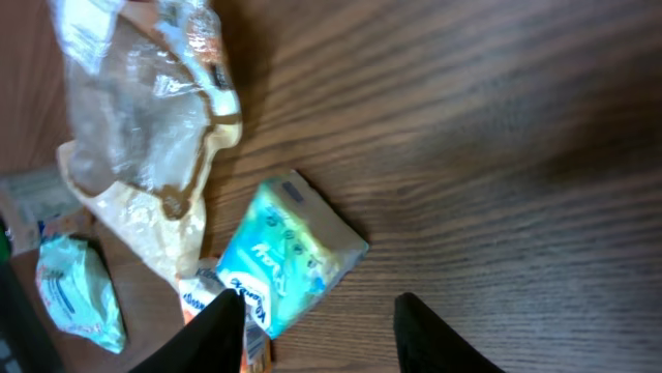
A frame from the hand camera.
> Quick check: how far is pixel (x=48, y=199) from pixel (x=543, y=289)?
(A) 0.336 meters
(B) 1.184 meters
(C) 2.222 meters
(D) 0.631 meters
(A) 0.336 meters
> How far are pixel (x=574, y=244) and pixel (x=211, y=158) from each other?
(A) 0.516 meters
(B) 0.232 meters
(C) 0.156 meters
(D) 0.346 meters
(C) 0.156 meters
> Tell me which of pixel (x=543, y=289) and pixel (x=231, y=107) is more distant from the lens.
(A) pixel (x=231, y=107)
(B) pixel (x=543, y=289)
(A) pixel (x=231, y=107)
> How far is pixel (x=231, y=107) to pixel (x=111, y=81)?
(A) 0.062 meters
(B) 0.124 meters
(A) 0.062 meters
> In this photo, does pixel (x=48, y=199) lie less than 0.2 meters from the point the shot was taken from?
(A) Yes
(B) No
(B) No
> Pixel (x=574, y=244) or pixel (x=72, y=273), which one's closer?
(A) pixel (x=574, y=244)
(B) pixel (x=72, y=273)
(A) pixel (x=574, y=244)
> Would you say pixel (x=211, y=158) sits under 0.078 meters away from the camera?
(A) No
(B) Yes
(A) No
